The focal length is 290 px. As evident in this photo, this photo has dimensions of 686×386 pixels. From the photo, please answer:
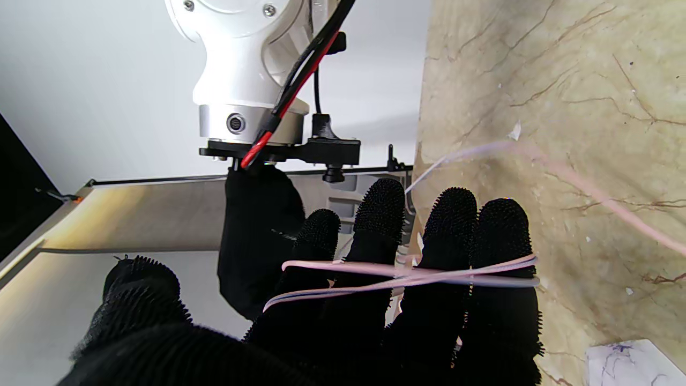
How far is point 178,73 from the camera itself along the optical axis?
1.45 meters

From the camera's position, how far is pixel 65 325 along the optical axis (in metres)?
0.64

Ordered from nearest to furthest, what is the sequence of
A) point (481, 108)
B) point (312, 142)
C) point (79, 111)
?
point (312, 142) < point (481, 108) < point (79, 111)

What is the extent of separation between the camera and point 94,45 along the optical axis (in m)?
1.39

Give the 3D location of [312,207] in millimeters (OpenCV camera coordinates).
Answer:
(-75, 13, 973)

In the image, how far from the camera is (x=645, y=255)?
0.20 meters

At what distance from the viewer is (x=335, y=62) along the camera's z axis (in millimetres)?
1424

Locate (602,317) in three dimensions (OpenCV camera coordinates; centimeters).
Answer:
(22.0, 9.3, 23.7)

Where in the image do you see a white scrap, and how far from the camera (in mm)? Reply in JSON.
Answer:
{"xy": [633, 364], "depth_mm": 196}

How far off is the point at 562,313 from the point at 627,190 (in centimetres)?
13.8

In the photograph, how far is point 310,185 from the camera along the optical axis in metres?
1.00

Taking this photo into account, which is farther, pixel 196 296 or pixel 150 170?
pixel 150 170

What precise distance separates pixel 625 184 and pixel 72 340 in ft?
3.04

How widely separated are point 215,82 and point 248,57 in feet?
0.09

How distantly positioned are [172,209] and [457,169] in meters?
0.88

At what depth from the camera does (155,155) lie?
1757mm

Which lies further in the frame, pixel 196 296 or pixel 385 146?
pixel 385 146

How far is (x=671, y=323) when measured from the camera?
0.603 feet

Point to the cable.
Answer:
(407, 276)
